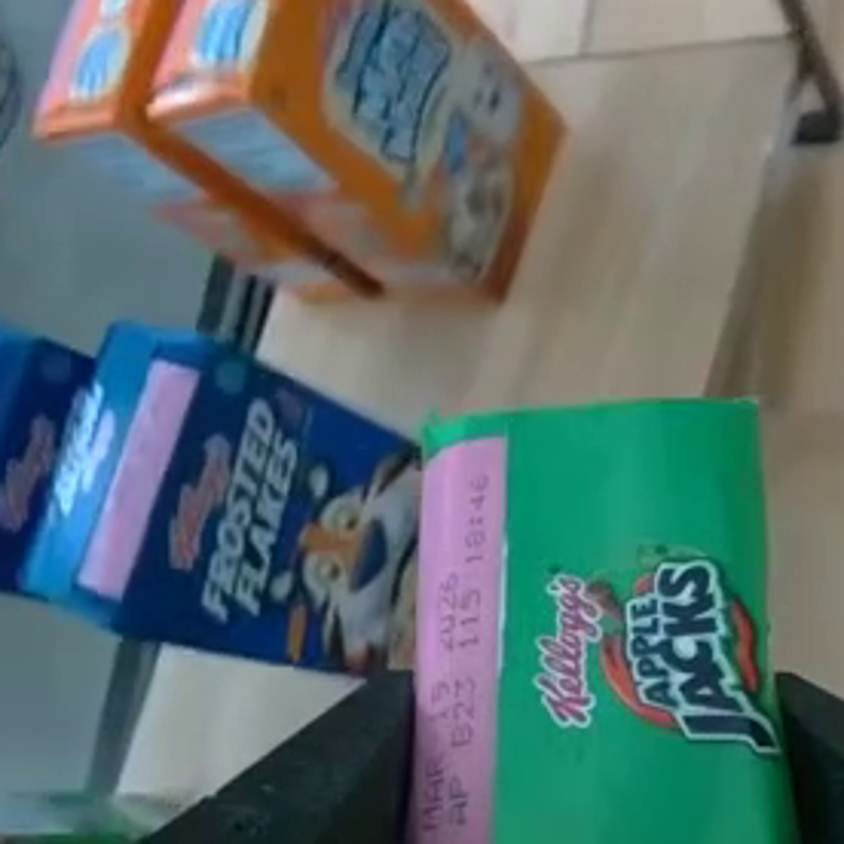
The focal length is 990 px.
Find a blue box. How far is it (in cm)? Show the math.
Position in the image: (227, 542)
Opposite edges: (207, 650), (289, 377)
Span in pixels = √((289 - 207)² + (650 - 377)²) = 285 px
True span ≈ 7.1 cm
Depth = focal length × true span / span in pixels = 990 × 7.1 / 285 = 24.7 cm
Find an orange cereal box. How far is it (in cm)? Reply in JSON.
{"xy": [344, 87], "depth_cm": 26.6}
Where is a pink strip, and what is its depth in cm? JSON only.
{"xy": [466, 499], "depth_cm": 10.8}
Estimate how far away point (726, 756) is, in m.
0.087
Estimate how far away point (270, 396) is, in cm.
24.5
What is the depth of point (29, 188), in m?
2.303
